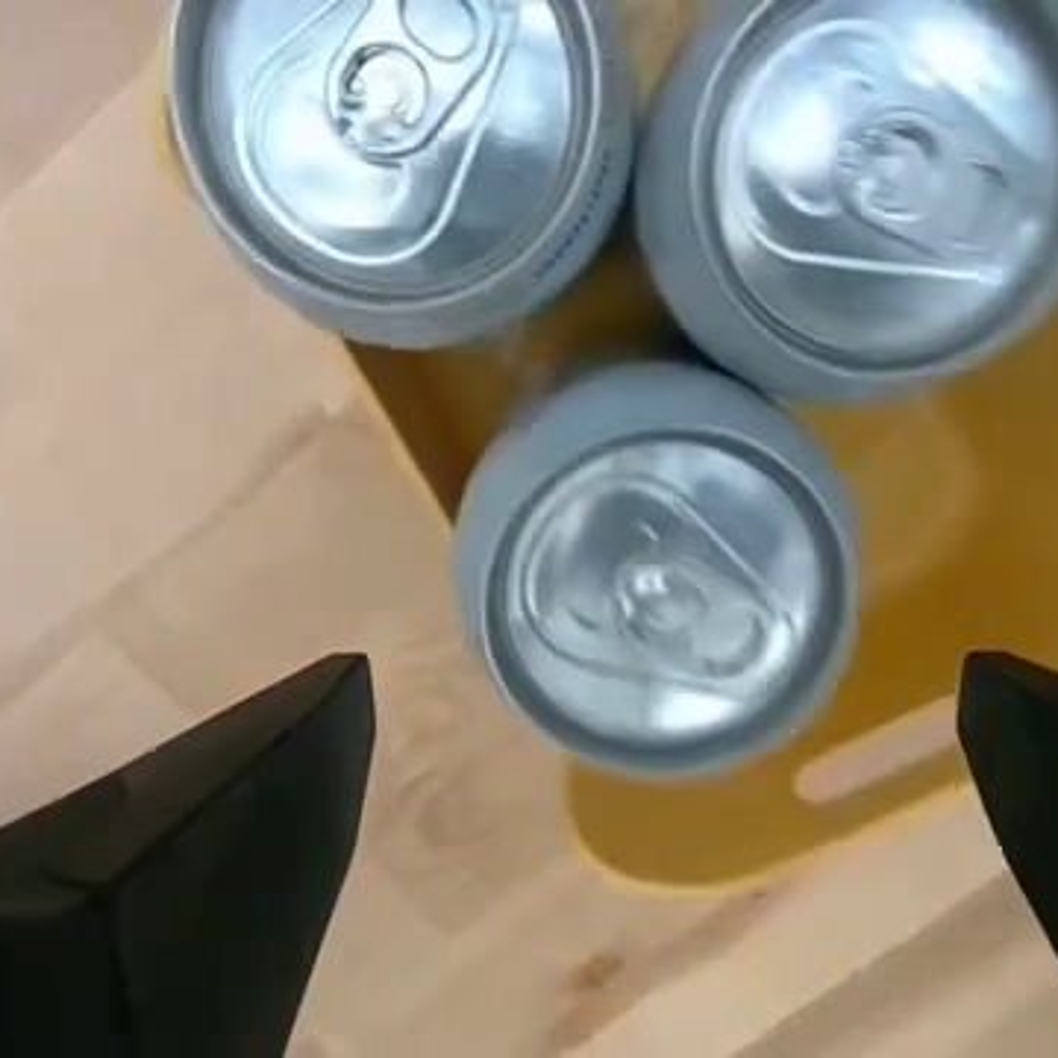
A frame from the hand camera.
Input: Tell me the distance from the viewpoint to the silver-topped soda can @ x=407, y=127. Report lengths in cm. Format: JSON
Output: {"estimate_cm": 12.2}
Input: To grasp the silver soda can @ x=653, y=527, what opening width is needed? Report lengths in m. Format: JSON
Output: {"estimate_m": 0.059}
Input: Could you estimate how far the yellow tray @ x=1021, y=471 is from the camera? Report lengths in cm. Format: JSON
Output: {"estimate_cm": 23.2}
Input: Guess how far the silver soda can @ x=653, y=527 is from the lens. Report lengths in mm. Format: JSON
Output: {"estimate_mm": 137}
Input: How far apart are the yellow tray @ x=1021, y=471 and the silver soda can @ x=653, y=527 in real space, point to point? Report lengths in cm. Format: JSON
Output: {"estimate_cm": 13.7}
